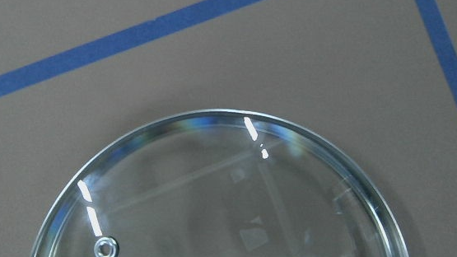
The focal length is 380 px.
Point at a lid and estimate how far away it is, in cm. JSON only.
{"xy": [206, 194], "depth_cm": 18.8}
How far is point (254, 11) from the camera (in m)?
0.191
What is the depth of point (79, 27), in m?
0.189
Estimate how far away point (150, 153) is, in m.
0.188
